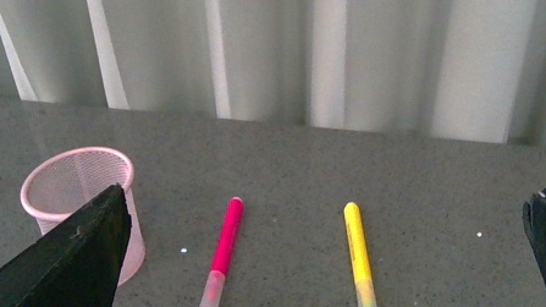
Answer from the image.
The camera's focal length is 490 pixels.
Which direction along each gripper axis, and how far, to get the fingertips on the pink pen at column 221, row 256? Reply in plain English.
That's 6.3 cm to the left, 29.0 cm down and 24.1 cm forward.
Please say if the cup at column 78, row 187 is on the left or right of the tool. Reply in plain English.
Hmm, left.
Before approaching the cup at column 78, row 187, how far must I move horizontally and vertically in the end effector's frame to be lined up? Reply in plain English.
The in-plane displacement from the gripper axis to the cup at column 78, row 187 amounts to 19.5 cm to the left and 23.0 cm down.
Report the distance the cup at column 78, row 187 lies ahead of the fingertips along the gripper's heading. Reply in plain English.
Estimated 26.7 cm.
